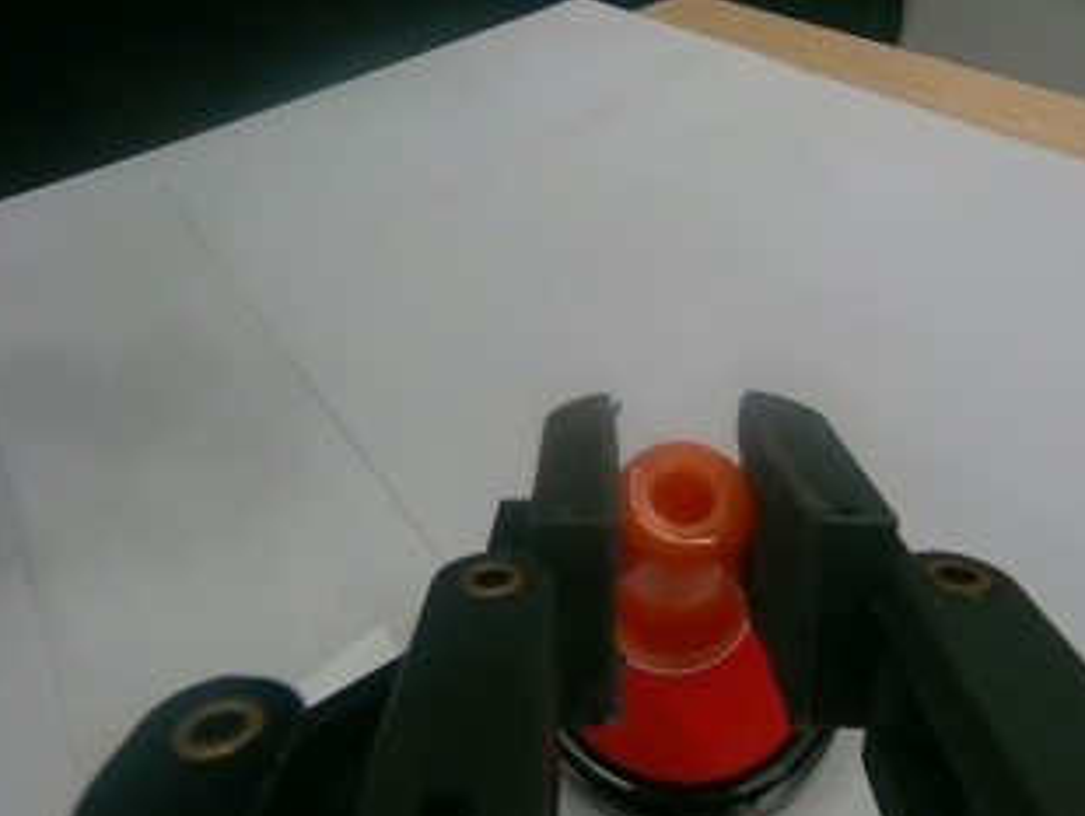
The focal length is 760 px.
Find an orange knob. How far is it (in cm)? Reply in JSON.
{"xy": [687, 495], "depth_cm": 9.5}
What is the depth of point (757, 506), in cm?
9.2
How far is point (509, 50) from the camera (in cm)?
44.7
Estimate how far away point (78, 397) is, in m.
0.26
